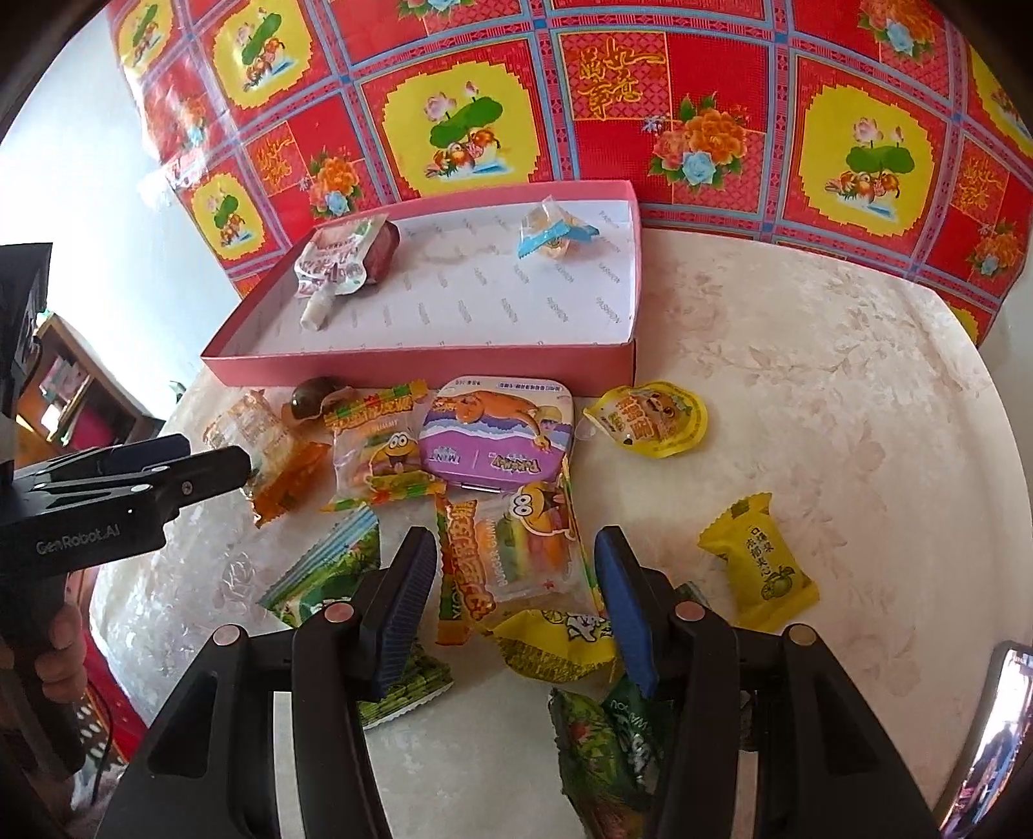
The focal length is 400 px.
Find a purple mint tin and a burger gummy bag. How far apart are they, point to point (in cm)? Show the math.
Purple mint tin: at (498, 433), depth: about 14.3 cm
Burger gummy bag: at (523, 555), depth: about 11.1 cm
Offset in the image plane: about 3.6 cm
Depth offset = 14.3 - 11.1 = 3.2 cm
Total distance = sqrt(offset in the image plane^2 + depth offset^2) = sqrt(3.6^2 + 3.2^2) = 4.8 cm
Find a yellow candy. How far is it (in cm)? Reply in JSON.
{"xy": [759, 568], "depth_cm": 9.6}
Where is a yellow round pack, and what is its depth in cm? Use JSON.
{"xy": [653, 420], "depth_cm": 13.3}
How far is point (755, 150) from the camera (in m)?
0.17
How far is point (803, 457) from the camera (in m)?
0.13
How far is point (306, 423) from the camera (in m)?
0.18
